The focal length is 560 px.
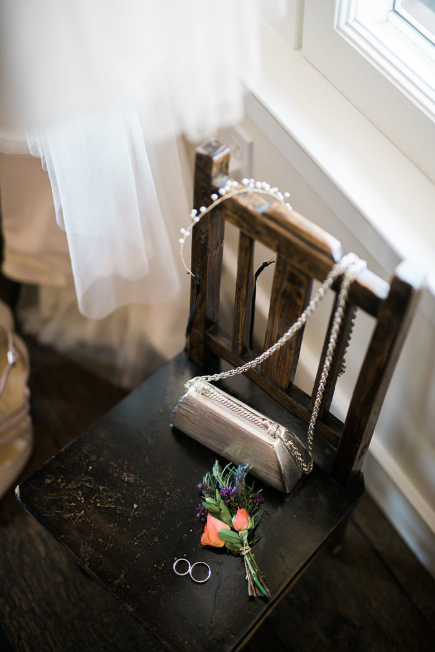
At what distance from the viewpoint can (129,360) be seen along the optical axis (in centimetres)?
138

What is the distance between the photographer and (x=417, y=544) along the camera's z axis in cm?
109

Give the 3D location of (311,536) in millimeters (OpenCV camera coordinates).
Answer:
(128, 285, 757)

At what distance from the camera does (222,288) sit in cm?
132

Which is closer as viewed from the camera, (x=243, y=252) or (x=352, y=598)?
(x=243, y=252)

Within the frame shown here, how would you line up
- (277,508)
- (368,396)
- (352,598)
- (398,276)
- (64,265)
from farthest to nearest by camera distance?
1. (64,265)
2. (352,598)
3. (277,508)
4. (368,396)
5. (398,276)

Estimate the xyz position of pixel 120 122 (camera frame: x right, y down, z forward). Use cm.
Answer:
(-14, -30, 81)

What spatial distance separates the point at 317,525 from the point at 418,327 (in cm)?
31

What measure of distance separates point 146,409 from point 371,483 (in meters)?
0.54

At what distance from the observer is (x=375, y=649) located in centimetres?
104

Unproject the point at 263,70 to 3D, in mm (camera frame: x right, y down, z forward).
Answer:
(75, -416, 908)

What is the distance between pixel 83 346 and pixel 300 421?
0.77 metres

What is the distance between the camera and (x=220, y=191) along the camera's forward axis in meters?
0.67

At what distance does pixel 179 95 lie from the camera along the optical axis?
0.88 meters

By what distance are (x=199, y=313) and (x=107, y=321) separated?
1.95 feet

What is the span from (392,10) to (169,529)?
804 mm

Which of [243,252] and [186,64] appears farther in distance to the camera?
[186,64]

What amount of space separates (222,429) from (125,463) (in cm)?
17

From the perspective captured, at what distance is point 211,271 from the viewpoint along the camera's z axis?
775mm

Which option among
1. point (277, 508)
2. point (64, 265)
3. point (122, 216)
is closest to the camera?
point (277, 508)

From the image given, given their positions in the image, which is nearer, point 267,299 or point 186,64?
point 186,64

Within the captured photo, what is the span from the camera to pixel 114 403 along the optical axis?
1.39 metres

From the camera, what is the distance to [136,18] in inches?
28.5
